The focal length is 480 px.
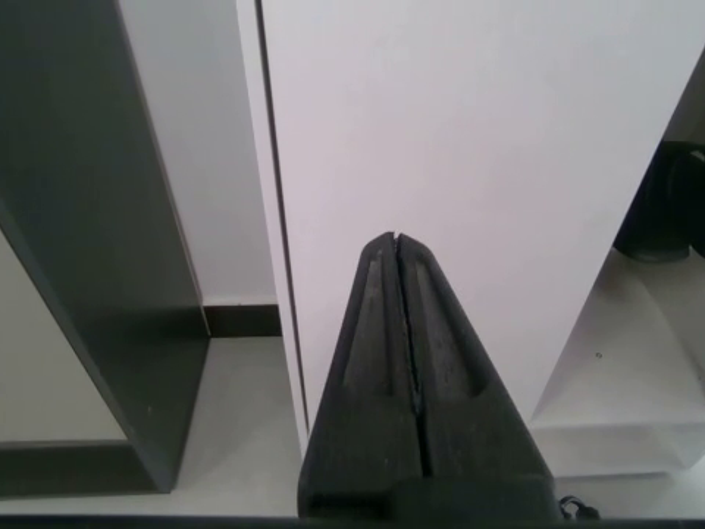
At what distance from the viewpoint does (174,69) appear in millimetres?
530

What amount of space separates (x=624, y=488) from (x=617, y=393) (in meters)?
0.16

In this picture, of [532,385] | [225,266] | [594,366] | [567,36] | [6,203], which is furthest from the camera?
[225,266]

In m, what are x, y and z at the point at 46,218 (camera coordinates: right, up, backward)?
(-0.229, 0.034, -0.361)

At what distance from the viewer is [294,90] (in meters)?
0.26

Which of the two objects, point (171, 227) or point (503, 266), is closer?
point (503, 266)

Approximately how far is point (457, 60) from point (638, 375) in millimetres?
503

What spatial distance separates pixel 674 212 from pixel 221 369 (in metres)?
0.63

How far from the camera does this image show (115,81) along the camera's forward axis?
471 millimetres

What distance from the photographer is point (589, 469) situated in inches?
24.43

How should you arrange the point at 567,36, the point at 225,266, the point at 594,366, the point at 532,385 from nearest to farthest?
the point at 567,36
the point at 532,385
the point at 594,366
the point at 225,266

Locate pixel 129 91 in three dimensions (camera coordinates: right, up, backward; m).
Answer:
(-0.232, 0.179, -0.506)

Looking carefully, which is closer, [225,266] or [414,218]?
[414,218]

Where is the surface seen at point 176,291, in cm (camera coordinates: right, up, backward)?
(-23.6, -3.7, -64.8)

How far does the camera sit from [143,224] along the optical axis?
21.21 inches

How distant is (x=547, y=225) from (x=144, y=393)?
44.5 centimetres

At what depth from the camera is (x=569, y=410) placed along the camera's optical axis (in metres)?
0.55

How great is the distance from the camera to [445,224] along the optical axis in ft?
1.08

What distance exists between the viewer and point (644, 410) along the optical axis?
55.3cm

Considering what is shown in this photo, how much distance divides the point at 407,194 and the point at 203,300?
0.54 metres

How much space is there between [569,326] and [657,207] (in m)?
0.15

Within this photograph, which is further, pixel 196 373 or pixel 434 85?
pixel 196 373

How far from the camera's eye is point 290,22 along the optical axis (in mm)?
235
